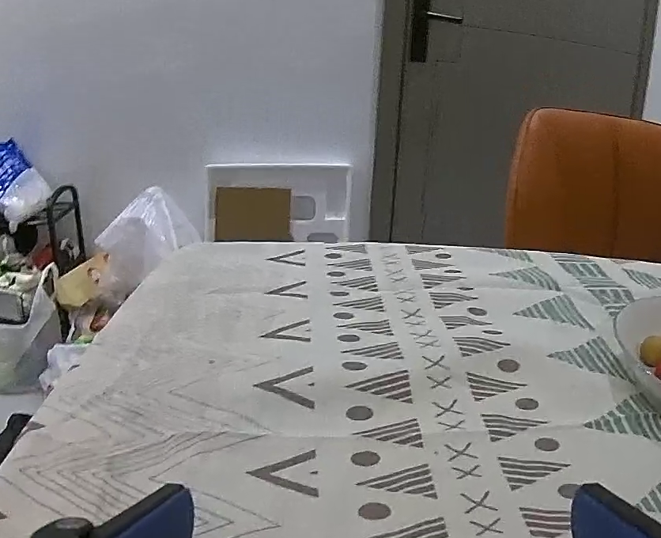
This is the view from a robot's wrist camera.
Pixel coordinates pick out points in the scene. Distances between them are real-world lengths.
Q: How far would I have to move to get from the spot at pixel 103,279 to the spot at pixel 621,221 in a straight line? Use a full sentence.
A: The direct distance between the spot at pixel 103,279 and the spot at pixel 621,221 works out to 5 feet.
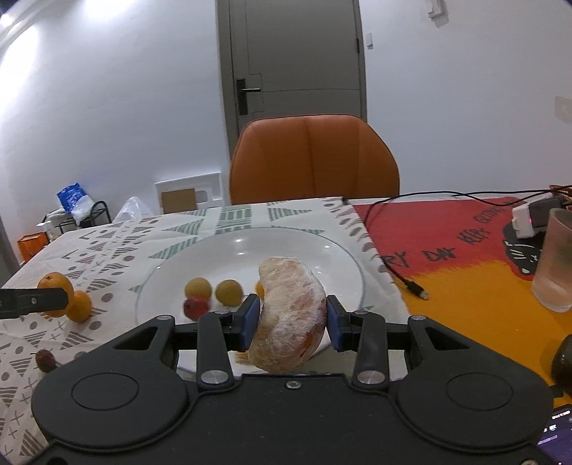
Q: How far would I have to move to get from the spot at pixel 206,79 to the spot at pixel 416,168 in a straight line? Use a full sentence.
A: The direct distance between the spot at pixel 206,79 and the spot at pixel 416,168 works out to 4 feet.
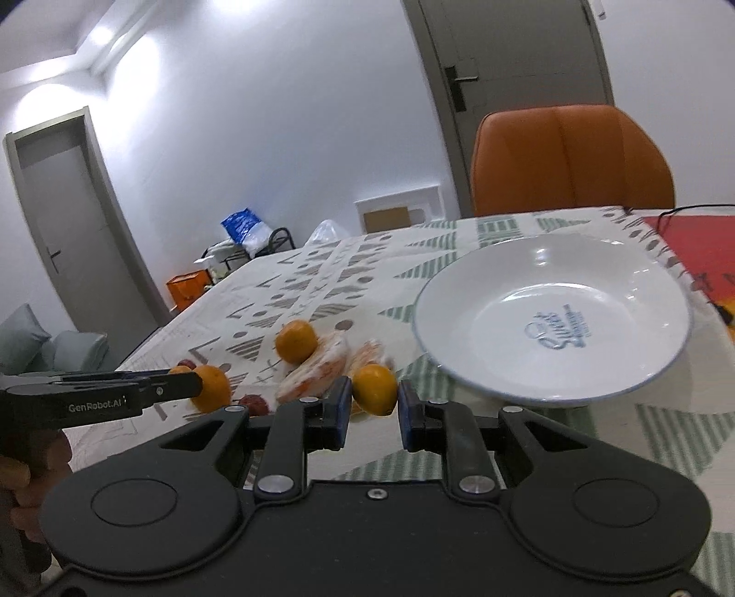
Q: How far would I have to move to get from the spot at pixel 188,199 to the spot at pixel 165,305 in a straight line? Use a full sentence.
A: The direct distance between the spot at pixel 188,199 and the spot at pixel 165,305 works out to 3 feet.
